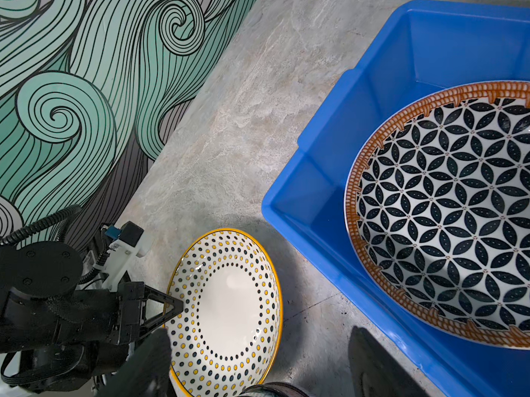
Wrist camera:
Should the TCP slide left or right to align with the blue plastic bin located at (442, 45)? -> right
How far do I shift left or right to line up with the geometric-patterned plate located at (478, 201) in inches? -> right by 7.9
Camera distance of the geometric-patterned plate located at (478, 201) in inches? Number only. -> 9.0
Would the gripper still be short of the blue plastic bin after advancing 20 inches in the direction it points? Answer yes or no. -> No.
